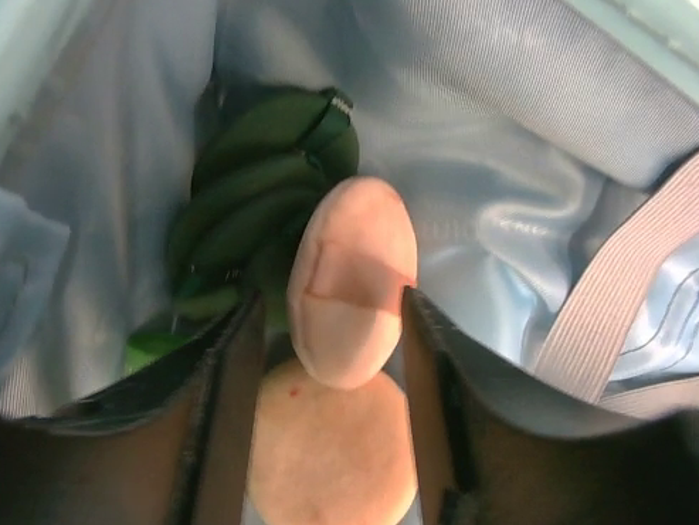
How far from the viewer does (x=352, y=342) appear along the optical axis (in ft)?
0.458

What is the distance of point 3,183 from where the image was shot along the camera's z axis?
0.254 ft

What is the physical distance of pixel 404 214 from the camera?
154 mm

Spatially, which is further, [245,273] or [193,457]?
[245,273]

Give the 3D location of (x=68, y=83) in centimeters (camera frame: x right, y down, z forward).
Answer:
(-4.2, -2.7, 8.1)

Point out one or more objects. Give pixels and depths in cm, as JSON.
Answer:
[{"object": "grey strap", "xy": [628, 274], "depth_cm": 16.8}]

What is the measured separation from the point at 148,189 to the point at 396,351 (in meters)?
0.085

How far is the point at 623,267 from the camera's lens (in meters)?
0.166

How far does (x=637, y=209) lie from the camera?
14.8 centimetres

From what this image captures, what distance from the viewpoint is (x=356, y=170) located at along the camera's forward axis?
0.165m

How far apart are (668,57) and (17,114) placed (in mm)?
108

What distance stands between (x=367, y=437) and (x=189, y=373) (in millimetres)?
88

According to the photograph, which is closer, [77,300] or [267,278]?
[77,300]

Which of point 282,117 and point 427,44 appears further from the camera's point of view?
point 282,117

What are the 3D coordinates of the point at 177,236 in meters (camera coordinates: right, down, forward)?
(-0.042, -0.007, 0.136)

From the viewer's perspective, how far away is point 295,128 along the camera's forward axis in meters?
0.146

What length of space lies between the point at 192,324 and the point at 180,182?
3.9 cm

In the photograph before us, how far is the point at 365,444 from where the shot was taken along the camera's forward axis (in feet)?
0.542
